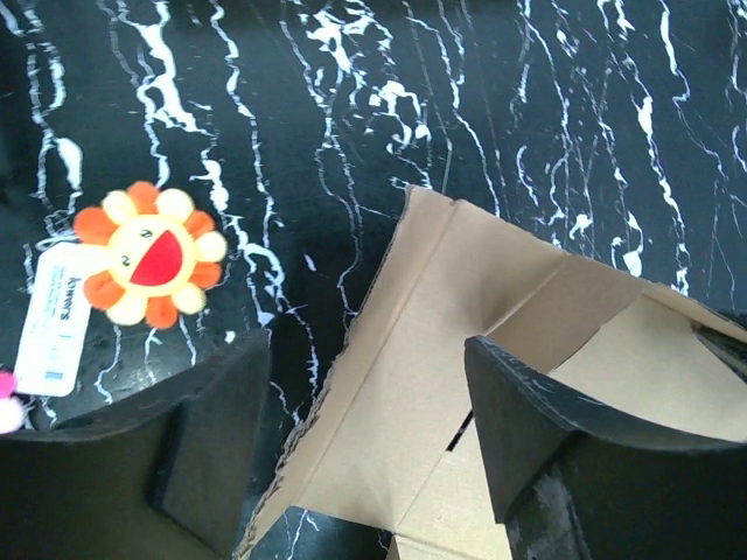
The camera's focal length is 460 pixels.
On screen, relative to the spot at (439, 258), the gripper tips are lower.
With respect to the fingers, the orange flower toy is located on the left.
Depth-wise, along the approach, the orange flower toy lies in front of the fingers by 70mm.
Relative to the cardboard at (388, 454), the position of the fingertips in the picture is higher.
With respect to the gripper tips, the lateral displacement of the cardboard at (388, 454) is 9mm to the right.
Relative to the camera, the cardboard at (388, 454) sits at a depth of 255mm.
